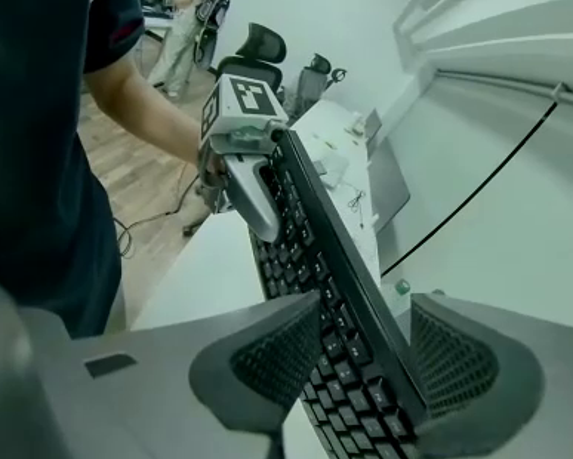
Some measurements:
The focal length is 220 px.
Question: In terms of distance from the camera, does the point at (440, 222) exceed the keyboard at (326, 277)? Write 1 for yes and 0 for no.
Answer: 1

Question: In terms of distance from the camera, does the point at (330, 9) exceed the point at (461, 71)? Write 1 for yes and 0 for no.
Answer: 1

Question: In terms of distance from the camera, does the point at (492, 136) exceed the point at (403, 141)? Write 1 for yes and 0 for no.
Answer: 0

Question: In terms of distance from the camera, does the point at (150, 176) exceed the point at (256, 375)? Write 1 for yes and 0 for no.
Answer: 1

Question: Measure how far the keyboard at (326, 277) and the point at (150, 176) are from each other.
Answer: 1877 mm

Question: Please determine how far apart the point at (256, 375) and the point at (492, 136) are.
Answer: 1267 mm

